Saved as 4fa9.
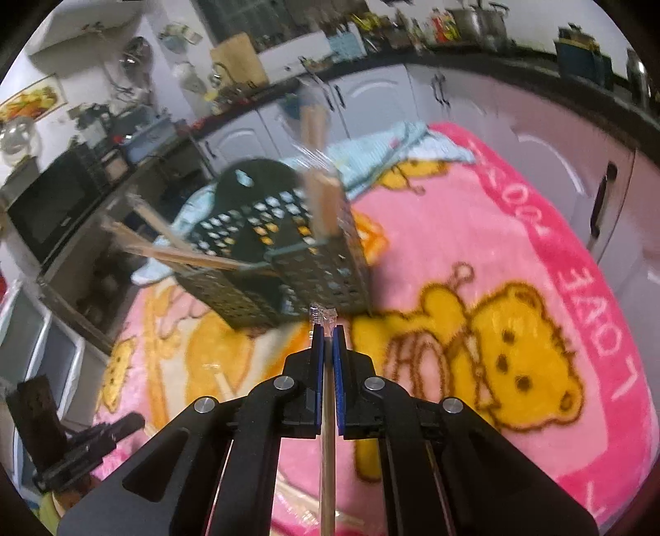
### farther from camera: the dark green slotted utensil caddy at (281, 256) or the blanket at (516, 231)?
The blanket

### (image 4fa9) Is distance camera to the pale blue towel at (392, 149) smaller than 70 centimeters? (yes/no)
Yes

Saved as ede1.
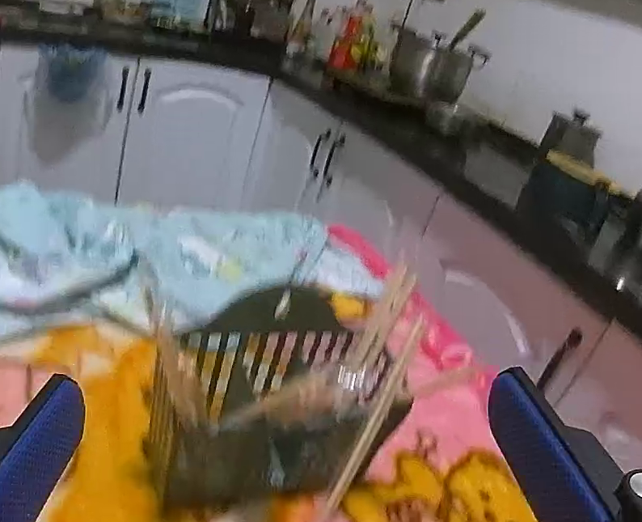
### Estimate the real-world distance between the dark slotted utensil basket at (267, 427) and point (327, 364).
10.9 centimeters

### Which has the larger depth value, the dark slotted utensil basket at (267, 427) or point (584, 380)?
Point (584, 380)

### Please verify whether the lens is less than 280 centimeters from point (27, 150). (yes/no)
Yes

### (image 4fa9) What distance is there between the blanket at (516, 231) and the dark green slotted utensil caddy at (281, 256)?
26.8 centimeters

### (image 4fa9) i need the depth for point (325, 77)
101.2 centimeters

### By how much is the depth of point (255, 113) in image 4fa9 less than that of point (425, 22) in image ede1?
53.1 centimeters

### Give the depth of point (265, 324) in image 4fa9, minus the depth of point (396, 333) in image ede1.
-35.5 centimeters

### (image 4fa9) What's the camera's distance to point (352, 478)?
15.0 centimeters

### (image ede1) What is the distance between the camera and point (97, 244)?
50.6 centimeters

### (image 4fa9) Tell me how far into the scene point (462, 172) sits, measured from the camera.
34.9 centimeters

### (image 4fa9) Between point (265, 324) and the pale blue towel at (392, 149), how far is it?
38.6 centimeters

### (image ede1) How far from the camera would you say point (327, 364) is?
40.6 centimeters

